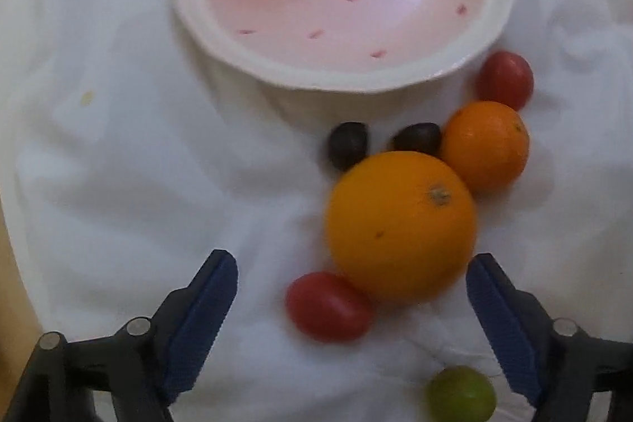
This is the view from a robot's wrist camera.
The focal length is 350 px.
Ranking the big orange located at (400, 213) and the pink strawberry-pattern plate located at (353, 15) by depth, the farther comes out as the pink strawberry-pattern plate.
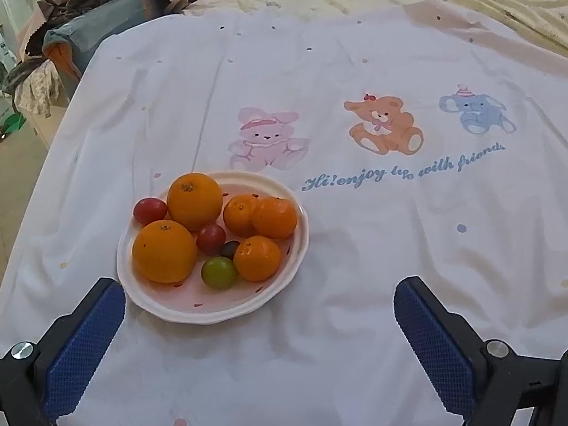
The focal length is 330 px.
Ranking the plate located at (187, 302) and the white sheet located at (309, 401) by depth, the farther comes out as the plate.
